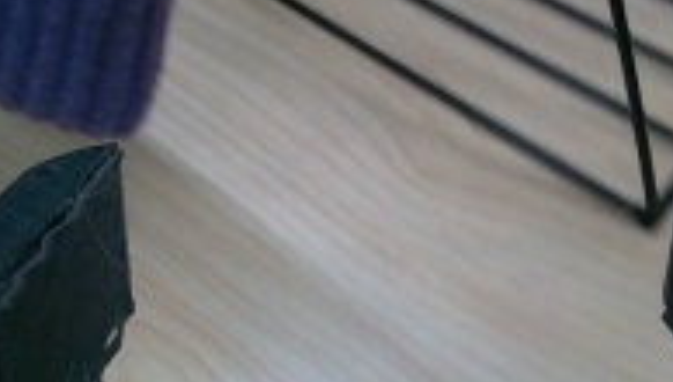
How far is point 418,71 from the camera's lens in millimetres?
251

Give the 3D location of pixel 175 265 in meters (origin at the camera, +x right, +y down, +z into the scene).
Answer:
(-0.044, 0.020, 0.209)

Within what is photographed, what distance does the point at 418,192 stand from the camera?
22.2cm

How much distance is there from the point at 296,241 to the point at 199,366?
4.3 centimetres

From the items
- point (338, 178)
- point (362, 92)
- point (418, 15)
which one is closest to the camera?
point (338, 178)

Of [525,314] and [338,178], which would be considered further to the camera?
[338,178]

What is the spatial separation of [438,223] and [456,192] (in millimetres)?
12

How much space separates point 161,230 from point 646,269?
0.441 feet

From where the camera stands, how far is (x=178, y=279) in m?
0.206

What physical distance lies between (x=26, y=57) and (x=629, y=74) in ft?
0.517

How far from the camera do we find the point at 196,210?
21.9 cm

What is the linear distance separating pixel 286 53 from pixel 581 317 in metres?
0.128

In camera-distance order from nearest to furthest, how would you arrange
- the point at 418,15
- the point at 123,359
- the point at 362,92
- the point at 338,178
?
the point at 123,359, the point at 338,178, the point at 362,92, the point at 418,15

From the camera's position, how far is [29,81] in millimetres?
186

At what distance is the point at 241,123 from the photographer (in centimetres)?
23.9

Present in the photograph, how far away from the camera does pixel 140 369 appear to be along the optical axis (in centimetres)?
19.1

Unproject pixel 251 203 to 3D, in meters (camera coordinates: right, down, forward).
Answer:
(-0.025, 0.003, 0.221)

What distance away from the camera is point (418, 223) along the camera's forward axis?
215 mm

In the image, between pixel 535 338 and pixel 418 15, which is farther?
pixel 418 15

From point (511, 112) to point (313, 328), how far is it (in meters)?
0.096

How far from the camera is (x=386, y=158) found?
0.230 metres

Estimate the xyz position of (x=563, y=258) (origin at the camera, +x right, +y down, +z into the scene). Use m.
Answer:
(0.062, 0.018, 0.208)

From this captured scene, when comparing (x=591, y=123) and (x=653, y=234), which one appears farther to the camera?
(x=591, y=123)
